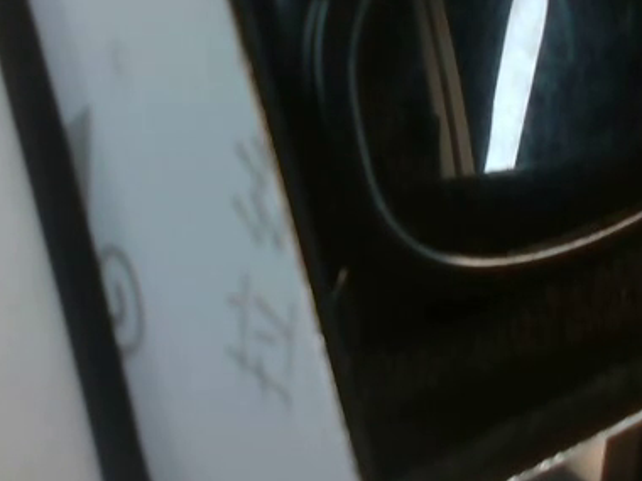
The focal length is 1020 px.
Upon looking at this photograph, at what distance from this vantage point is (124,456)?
101mm

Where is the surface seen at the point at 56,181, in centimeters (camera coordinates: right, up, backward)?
(-2.6, 0.6, -10.2)

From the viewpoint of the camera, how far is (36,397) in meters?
0.099

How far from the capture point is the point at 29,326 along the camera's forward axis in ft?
0.327

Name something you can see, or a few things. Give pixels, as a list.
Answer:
- white side wall (186,228)

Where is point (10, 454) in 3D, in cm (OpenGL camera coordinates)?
(-2.9, -2.0, -9.6)

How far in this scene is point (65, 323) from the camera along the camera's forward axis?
10.1 cm

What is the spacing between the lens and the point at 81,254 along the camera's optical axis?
0.332ft

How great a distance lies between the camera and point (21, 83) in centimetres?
10.2

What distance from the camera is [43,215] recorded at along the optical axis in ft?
0.334

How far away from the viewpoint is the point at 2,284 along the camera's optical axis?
9.9 centimetres
